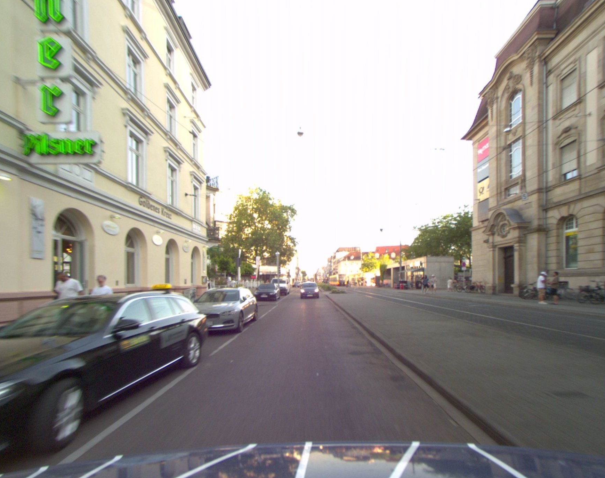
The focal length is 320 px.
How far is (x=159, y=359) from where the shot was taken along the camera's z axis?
4678 millimetres

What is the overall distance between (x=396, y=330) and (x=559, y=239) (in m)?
19.2

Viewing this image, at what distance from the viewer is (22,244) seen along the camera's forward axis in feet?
27.2

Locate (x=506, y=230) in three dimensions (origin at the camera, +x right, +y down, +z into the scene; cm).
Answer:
(1679, -61, 2602)

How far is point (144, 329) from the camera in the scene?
465 centimetres

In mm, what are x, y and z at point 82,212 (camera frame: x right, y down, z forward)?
(-7101, -785, 10626)

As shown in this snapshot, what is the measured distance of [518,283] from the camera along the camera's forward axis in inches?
913

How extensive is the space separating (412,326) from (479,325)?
8.52 feet

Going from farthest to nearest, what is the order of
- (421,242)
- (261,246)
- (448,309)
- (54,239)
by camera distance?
(421,242) > (261,246) > (448,309) > (54,239)

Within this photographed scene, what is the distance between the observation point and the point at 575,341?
24.4ft

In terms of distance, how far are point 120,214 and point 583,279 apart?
25.0 metres

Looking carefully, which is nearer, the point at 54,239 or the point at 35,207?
the point at 35,207

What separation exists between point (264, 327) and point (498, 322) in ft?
28.1

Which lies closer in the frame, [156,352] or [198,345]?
[156,352]

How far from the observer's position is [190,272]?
1942 centimetres

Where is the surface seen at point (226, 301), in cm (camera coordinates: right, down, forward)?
(-305, 257, 1266)

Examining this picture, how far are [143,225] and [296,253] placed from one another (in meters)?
46.0

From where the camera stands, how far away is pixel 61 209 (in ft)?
32.1

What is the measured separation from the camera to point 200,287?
2125 centimetres

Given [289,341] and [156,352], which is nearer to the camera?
[156,352]

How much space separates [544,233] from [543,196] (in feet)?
8.48

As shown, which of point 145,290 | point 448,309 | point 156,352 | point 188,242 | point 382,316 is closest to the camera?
point 156,352

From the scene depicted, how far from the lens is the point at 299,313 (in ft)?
51.8
